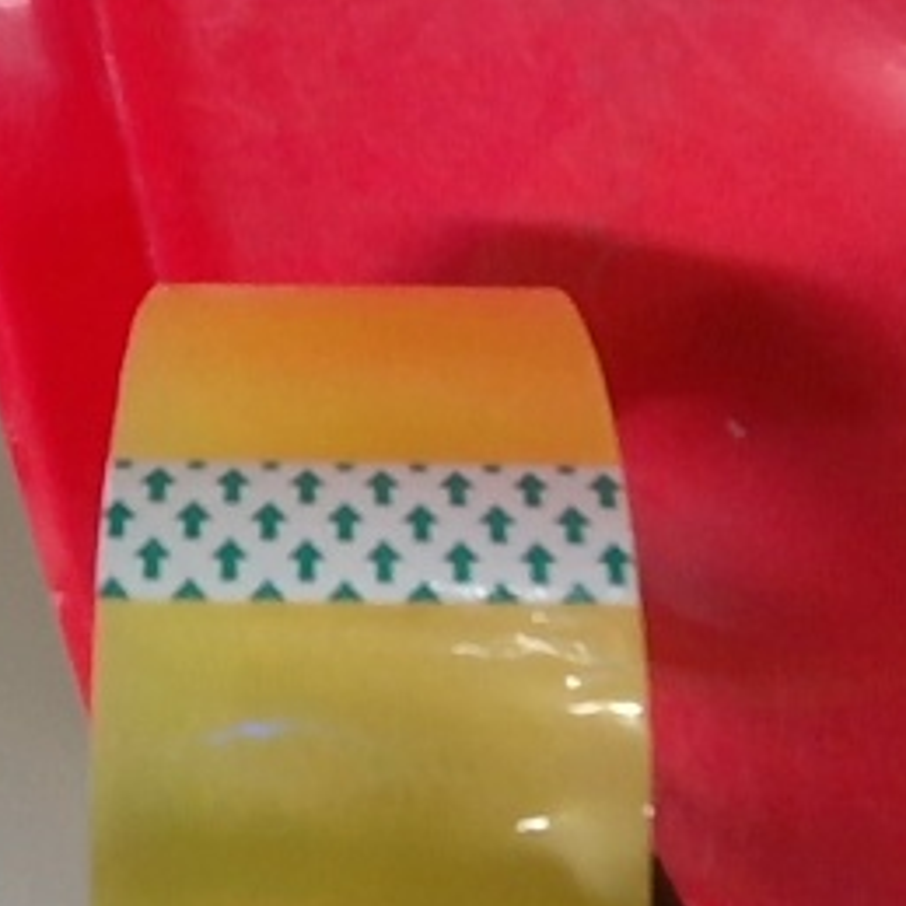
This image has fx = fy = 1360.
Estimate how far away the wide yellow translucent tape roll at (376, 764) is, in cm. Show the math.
True size ≈ 4.9 cm
Opposite edges: (92, 752), (648, 752)
Size in the image = 648 - 92 = 556 px
Distance from the camera = focal length * true size / size in the image = 1360 * 4.9 / 556 = 12.0 cm
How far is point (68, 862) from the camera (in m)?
0.43
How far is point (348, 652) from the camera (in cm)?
11.9
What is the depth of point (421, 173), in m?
0.20
